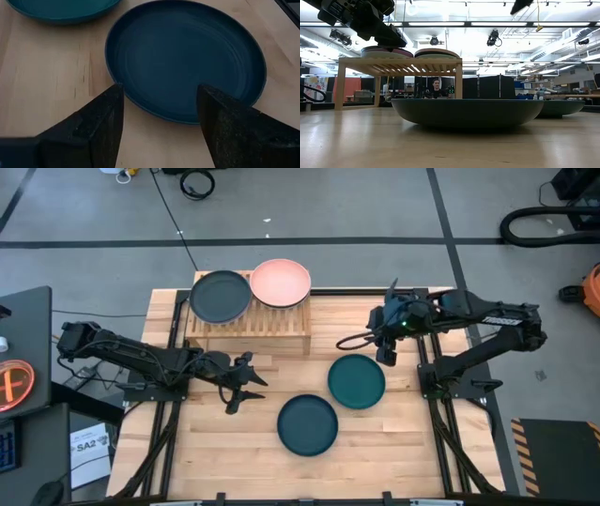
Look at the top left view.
how far till the fingertips are even with the dark teal plate seen at (184, 56)
a. 11.6 cm
b. 19.6 cm
=> b
Where is the dark teal plate seen at (184, 56) left-right relative to the gripper fingers, and how far?
a. 4.4 cm to the right
b. 4.4 cm to the left
=> a
